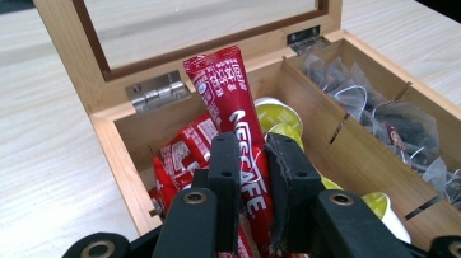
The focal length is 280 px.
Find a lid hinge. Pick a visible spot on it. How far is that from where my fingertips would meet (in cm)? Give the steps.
Where the fingertips would meet: at (251, 160), depth ≈ 11.4 cm
Lid hinge: at (157, 93), depth ≈ 18.9 cm
Ahead = object depth - fingertip depth = 18.9 - 11.4 = 7.5 cm
Right of the fingertips ≈ -5.8 cm
Down from the fingertips ≈ -4.1 cm
Straight-line distance = √(ahead² + right² + down²) = √(7.5² + (-5.8)² + (-4.1)²) = 10.3 cm
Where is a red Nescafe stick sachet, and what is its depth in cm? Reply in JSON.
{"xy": [238, 111], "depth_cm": 11.1}
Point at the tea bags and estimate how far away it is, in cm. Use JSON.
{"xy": [392, 123], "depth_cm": 20.3}
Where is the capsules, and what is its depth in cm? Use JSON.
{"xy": [276, 113], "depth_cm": 21.3}
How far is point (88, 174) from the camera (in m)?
0.230
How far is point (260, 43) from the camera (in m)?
0.217
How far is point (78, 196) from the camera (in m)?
0.218
